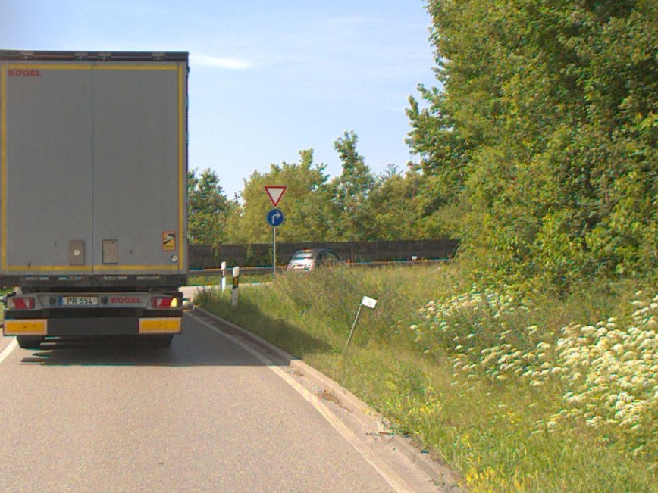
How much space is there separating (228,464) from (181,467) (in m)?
0.36

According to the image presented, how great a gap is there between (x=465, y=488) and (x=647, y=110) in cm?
1165

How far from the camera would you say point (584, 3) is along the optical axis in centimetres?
1890

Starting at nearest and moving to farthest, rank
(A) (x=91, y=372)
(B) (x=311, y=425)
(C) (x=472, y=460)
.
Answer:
(C) (x=472, y=460), (B) (x=311, y=425), (A) (x=91, y=372)

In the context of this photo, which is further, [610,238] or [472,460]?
[610,238]

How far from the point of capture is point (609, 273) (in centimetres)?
1842

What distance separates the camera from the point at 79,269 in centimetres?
1565

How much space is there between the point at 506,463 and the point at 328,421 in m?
3.57

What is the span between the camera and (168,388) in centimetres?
1365

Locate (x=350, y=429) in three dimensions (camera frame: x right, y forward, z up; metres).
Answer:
(0.19, 10.91, -1.55)

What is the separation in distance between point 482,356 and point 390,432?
4087mm

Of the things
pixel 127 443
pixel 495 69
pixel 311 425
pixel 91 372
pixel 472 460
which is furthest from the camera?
pixel 495 69

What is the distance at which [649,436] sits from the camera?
1020 centimetres

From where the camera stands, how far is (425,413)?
1030cm

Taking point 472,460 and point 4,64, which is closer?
point 472,460

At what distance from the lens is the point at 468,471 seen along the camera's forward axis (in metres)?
8.15

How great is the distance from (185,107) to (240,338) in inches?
227

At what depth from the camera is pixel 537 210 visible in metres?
21.7

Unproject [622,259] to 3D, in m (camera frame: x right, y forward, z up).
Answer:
(4.08, 17.74, -0.18)

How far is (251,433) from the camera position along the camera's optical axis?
10.6m

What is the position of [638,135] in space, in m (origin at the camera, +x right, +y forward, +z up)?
(4.66, 19.25, 1.59)

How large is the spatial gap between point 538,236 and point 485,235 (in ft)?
21.0

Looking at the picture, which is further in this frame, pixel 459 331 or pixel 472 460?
pixel 459 331
